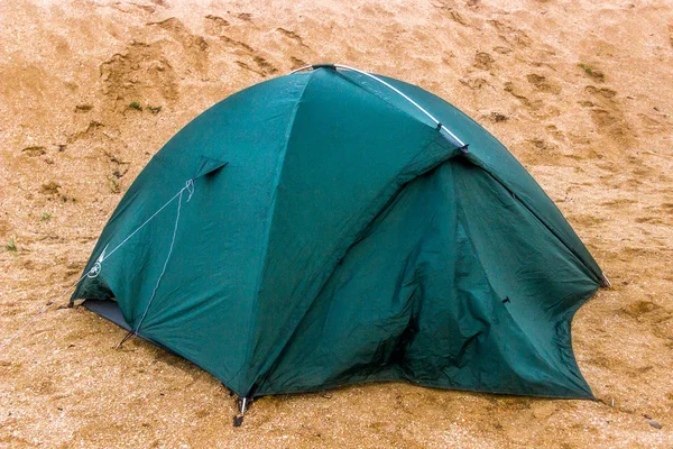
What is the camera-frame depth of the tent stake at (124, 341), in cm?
374.2
